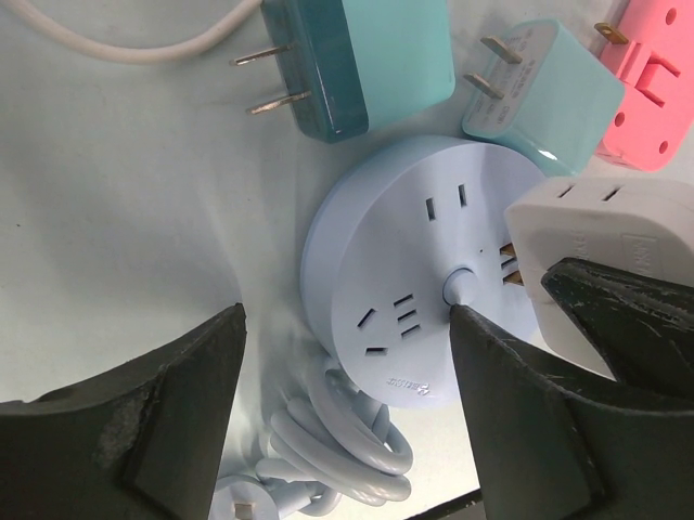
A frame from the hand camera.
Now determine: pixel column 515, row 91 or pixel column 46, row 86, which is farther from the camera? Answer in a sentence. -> Pixel column 515, row 91 is the farther one.
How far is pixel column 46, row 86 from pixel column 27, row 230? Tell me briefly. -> ~4.0cm
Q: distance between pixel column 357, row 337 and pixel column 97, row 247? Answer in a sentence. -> That's roughly 8.4cm.
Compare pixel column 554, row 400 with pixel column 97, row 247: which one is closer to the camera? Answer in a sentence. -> Pixel column 554, row 400 is closer.
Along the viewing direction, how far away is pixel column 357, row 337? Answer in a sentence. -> It's roughly 13.7cm from the lens.
